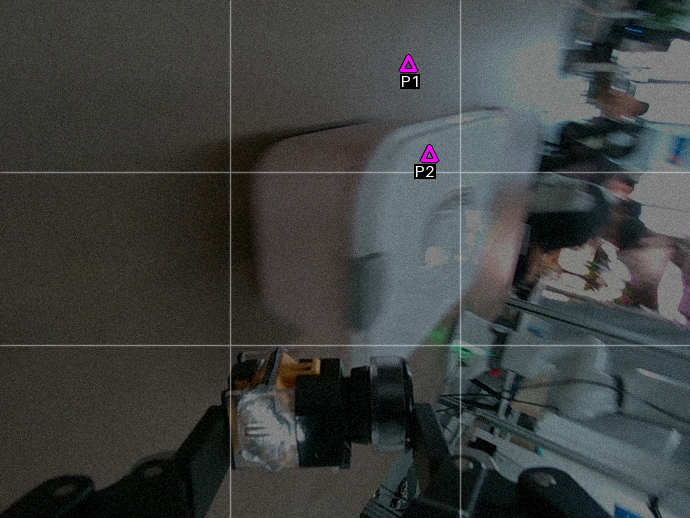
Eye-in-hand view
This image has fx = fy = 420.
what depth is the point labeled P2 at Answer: 13.7 inches
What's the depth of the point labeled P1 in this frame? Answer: 23.3 inches
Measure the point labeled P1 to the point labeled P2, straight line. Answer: 12.3 inches
